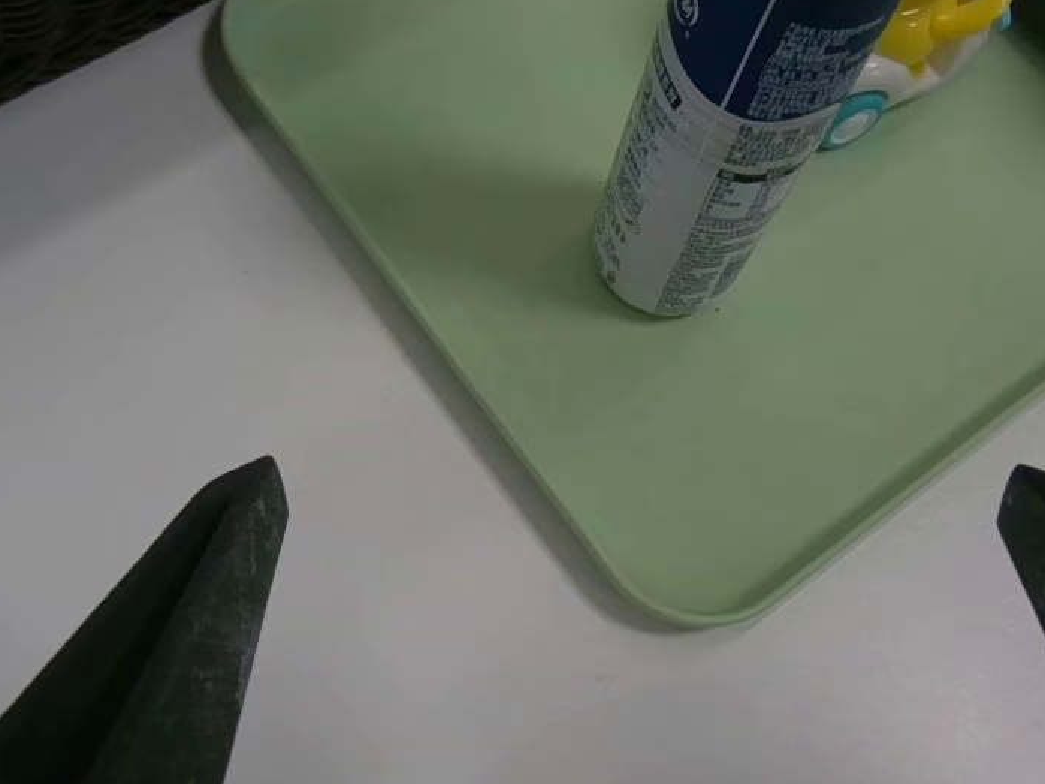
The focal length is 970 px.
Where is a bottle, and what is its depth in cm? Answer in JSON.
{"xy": [713, 150], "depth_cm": 23.4}
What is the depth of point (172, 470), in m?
0.281
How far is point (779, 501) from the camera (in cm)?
30.5
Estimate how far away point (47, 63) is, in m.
0.297
